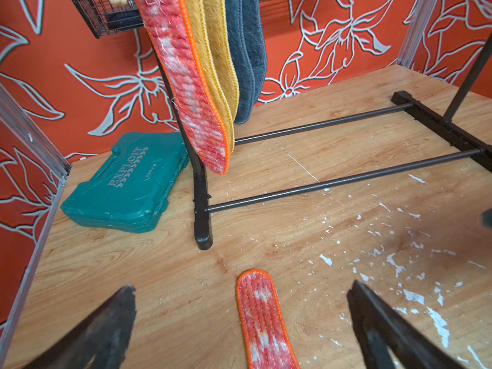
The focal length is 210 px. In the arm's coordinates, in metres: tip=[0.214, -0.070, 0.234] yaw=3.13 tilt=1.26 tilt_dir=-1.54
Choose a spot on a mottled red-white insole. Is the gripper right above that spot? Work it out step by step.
Mottled red-white insole: at (270, 354)
Going straight down, the gripper lands at: (257, 360)
Gap right in the image ≈ 0.016 m
Gap up in the image ≈ 0.005 m
Image right, in the arm's axes = (cos(yaw), sin(yaw)) = (cos(3.13), sin(3.13)) = (-1.000, 0.012)
Image up, in the arm's axes = (-sin(yaw), cos(yaw)) = (-0.012, -1.000)
Move = gap right × image right + gap up × image up = 0.016 × (-1.000, 0.012) + 0.005 × (-0.012, -1.000) = (-0.016, -0.005) m
New position = tip + move = (0.214, -0.070) + (-0.016, -0.005) = (0.198, -0.075) m
Distance to move = √((-0.016)² + (-0.005)²) = 0.017 m
Lined up (within 0.02 m)? 0.017 < 0.02, so yes
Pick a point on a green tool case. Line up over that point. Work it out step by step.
Green tool case: at (121, 200)
Going straight down, the gripper lands at: (257, 360)
Gap right in the image ≈ -0.232 m
Gap up in the image ≈ 0.213 m
Image right, in the arm's axes = (cos(yaw), sin(yaw)) = (cos(3.13), sin(3.13)) = (-1.000, 0.012)
Image up, in the arm's axes = (-sin(yaw), cos(yaw)) = (-0.012, -1.000)
Move = gap right × image right + gap up × image up = -0.232 × (-1.000, 0.012) + 0.213 × (-0.012, -1.000) = (0.229, -0.216) m
New position = tip + move = (0.214, -0.070) + (0.229, -0.216) = (0.443, -0.286) m
Distance to move = √(0.229² + (-0.216)²) = 0.315 m
Lined up to begin with (within 0.02 m)? 0.315 ≥ 0.02, so no
